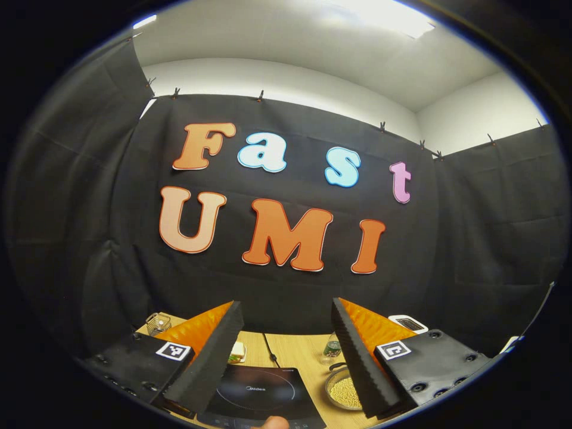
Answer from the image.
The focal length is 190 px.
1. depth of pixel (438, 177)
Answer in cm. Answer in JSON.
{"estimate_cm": 103.7}
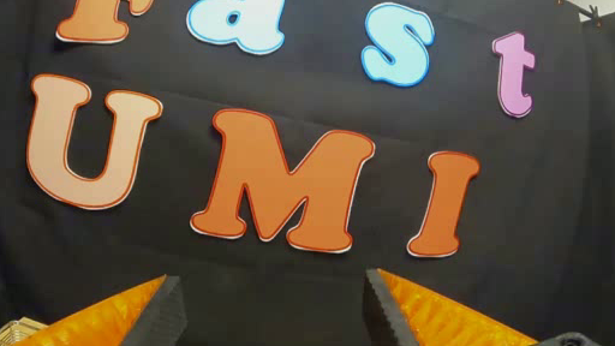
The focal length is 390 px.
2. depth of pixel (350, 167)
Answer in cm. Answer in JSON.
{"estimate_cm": 82.7}
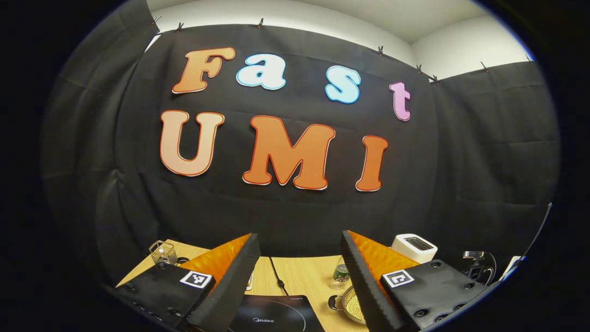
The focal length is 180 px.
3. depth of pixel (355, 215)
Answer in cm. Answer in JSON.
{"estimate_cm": 76.0}
